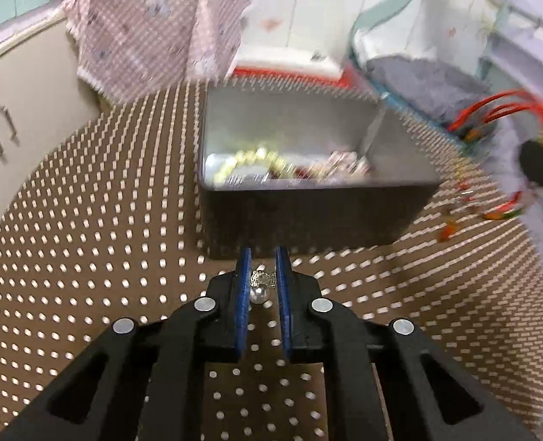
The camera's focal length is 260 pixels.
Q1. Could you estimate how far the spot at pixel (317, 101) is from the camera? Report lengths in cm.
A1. Estimated at 17.7 cm.

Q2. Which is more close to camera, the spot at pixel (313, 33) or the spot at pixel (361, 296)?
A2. The spot at pixel (361, 296) is closer to the camera.

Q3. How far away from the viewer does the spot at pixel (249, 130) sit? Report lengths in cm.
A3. About 18.7 cm.

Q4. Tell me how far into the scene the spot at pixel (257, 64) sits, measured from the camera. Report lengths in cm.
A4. Estimated at 113.1 cm.

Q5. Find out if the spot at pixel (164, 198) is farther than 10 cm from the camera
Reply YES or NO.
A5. YES.

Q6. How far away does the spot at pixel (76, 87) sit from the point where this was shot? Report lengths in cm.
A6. Looks like 64.9 cm.

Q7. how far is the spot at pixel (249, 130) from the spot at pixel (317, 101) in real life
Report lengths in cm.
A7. I get 5.4 cm.

